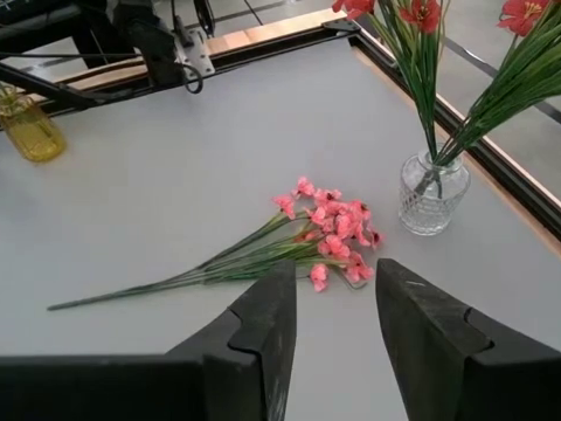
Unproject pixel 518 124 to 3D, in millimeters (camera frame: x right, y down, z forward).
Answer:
(1296, -468, 1962)

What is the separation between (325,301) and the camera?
7.5cm

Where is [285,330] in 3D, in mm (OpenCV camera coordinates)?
(1, 20, 64)

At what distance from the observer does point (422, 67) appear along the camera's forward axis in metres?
0.33

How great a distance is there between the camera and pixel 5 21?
878mm

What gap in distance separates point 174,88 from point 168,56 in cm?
8.6

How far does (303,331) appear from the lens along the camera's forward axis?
6.3 centimetres

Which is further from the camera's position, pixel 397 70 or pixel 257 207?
pixel 397 70

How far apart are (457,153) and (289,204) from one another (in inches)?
8.07

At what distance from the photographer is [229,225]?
497 mm

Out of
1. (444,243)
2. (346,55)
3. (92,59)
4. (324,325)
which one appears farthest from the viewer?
(92,59)

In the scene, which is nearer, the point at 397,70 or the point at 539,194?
the point at 539,194

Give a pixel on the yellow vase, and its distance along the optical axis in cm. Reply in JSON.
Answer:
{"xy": [29, 129], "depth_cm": 59.6}

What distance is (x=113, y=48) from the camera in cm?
94.4

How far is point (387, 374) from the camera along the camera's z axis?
61 millimetres

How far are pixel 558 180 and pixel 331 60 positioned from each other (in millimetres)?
1514

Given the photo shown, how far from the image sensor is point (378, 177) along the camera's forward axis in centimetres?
52.7

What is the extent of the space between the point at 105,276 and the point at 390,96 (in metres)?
0.53
